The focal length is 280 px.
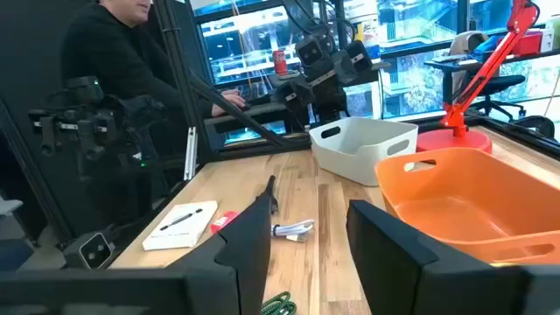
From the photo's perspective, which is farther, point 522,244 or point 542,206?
point 542,206

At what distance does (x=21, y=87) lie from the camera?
175.6 centimetres

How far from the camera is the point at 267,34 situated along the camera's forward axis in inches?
136.95

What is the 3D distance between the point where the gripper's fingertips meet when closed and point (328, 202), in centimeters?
38.5

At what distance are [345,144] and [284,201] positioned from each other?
250mm

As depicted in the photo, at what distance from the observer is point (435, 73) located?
336.2cm

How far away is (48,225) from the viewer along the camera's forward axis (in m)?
2.23

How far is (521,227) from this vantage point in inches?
12.45

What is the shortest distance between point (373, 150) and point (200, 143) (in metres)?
0.50

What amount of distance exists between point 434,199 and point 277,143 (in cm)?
45.2

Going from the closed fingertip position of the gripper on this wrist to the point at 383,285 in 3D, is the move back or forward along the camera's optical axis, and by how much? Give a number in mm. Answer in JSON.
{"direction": "back", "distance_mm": 35}

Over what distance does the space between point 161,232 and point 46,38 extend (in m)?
2.00

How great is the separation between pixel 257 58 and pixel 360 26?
269.5 centimetres

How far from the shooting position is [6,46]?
1.70 metres

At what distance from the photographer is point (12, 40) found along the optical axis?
1.70 m

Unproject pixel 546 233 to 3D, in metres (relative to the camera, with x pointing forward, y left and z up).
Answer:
(0.223, -0.206, -0.059)

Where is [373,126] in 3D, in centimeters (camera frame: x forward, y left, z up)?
(62.8, -19.3, 7.2)

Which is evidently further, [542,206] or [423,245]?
[542,206]

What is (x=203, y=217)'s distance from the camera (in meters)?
0.48

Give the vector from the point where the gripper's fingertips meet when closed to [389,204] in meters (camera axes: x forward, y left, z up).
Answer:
(0.254, -0.122, -0.040)

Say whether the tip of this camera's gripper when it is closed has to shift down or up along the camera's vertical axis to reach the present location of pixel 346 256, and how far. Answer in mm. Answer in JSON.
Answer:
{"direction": "down", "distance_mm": 103}

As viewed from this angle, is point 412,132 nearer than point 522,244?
No

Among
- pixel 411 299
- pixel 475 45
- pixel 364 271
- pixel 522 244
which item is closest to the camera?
pixel 411 299

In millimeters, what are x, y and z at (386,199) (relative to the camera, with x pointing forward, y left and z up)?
(369, -130, -52)

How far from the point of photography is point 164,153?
90.0cm

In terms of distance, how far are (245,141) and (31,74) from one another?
1754 mm

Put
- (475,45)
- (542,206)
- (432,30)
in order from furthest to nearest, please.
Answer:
(432,30) → (475,45) → (542,206)
